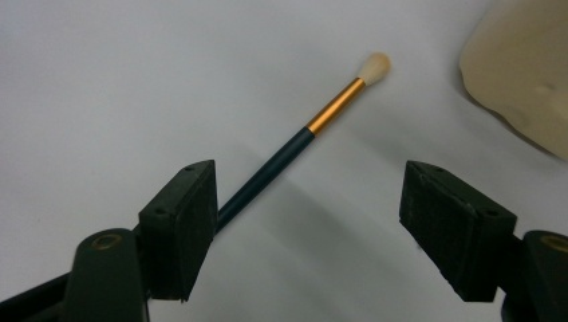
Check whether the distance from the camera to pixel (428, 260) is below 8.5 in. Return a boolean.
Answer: True
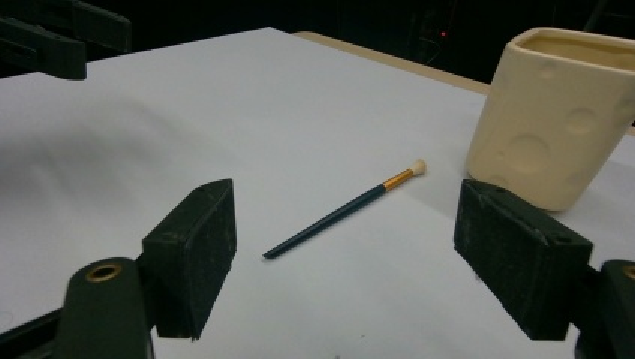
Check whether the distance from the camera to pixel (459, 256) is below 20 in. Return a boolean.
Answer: True
